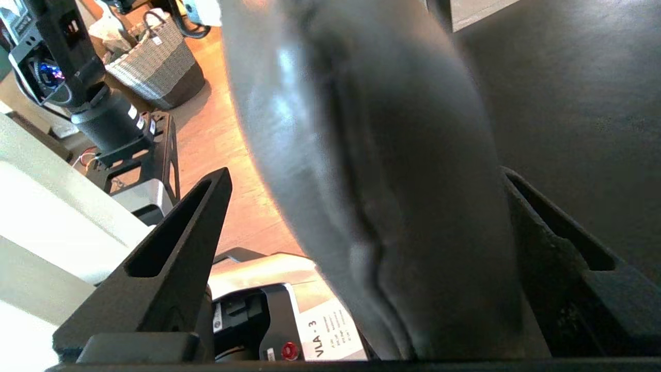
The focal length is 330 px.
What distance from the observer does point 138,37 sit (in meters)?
2.113

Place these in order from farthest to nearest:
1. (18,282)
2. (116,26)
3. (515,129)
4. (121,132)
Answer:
(116,26), (121,132), (515,129), (18,282)

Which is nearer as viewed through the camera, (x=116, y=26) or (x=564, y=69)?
(x=564, y=69)

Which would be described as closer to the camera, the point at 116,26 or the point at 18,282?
the point at 18,282

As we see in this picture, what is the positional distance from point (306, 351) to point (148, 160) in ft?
1.415

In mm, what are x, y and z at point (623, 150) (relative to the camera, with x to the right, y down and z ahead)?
(227, -29, 255)

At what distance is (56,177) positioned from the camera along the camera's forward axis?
312 millimetres

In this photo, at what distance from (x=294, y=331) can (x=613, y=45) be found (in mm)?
627

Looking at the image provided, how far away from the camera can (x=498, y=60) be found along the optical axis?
1.204 ft

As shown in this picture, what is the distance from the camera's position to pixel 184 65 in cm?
216.9

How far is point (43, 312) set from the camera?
0.798ft

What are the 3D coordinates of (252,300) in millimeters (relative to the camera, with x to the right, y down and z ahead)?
(-168, 239, 700)

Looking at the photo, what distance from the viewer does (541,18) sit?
1.272ft

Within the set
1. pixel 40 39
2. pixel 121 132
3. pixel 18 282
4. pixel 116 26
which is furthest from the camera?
pixel 116 26

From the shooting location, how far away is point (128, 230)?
37.1cm

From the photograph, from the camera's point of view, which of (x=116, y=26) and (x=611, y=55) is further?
(x=116, y=26)

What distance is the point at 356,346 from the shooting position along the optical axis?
23.66 inches

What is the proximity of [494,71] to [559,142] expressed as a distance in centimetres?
11.9

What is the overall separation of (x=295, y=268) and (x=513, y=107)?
0.544m

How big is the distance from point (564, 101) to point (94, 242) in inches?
18.85

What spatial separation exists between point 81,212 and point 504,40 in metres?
0.494

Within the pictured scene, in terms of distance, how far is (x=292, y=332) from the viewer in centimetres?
63.3

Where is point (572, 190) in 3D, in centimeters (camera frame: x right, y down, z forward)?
(18.6, 0.2, 25.4)
